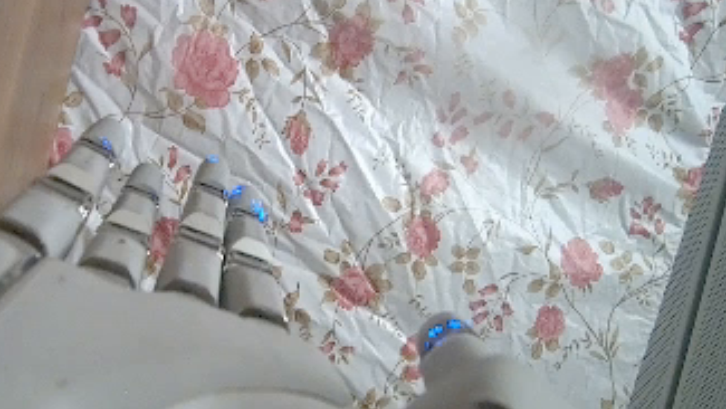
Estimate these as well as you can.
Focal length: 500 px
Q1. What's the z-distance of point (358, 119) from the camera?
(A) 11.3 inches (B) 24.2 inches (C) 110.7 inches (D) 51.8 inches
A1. B

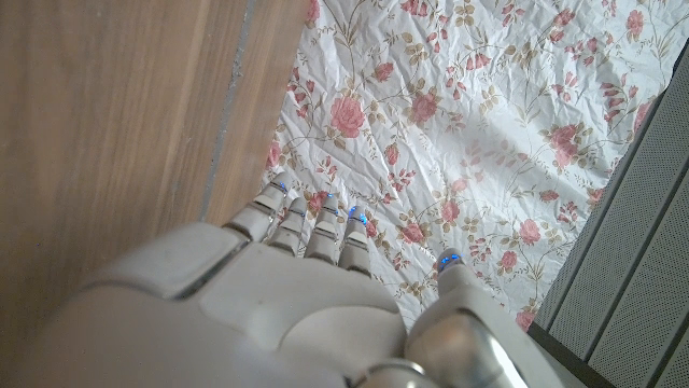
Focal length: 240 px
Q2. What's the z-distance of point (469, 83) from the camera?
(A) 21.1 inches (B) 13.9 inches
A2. A

